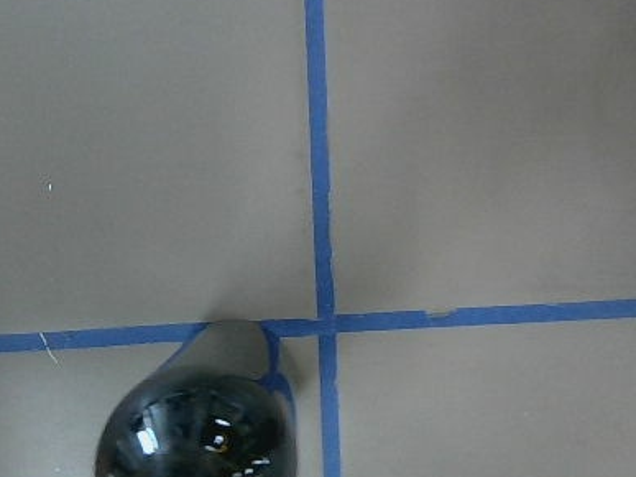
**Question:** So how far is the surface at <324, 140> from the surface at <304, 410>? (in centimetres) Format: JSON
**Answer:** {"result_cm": 14.8}

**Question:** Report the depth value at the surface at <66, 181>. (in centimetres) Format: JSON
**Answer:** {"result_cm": 41.6}

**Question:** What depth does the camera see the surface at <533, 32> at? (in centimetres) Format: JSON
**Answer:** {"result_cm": 41.3}

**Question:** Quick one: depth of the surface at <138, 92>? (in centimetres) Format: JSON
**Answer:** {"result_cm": 41.4}

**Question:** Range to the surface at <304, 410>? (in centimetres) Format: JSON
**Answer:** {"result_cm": 41.8}

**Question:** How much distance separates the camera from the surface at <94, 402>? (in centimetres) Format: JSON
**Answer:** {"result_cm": 41.8}

